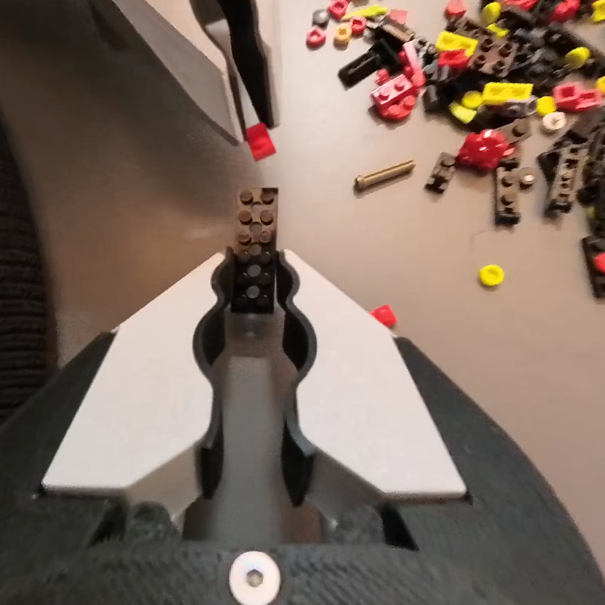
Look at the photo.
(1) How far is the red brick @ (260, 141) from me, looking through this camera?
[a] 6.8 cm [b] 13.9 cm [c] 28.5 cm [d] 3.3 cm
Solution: b
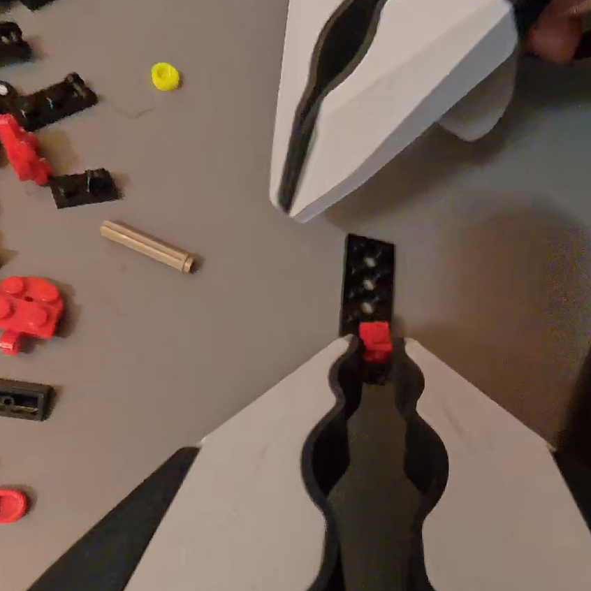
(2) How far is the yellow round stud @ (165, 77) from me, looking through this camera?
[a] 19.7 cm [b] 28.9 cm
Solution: a
